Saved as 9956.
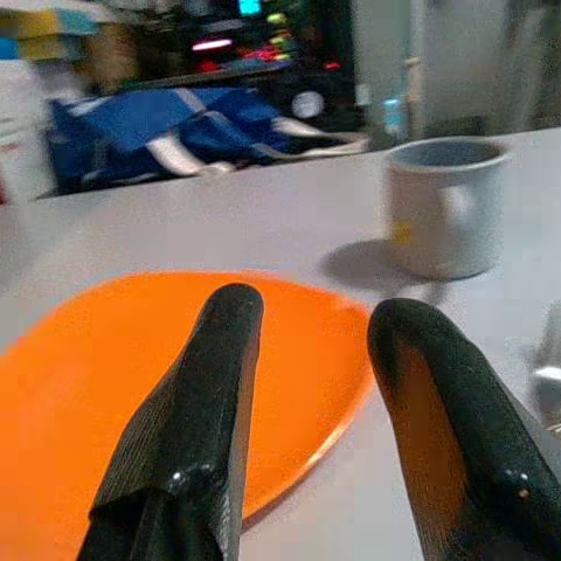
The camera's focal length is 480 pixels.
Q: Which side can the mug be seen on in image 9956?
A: right
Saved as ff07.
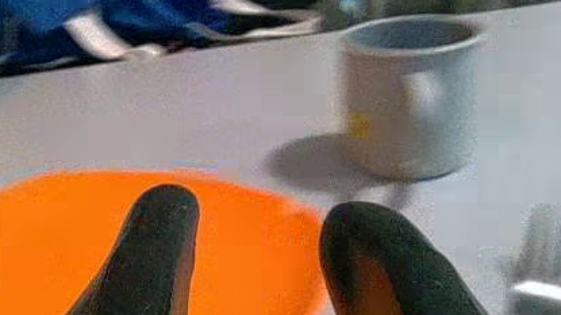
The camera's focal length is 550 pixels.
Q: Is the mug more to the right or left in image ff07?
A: right
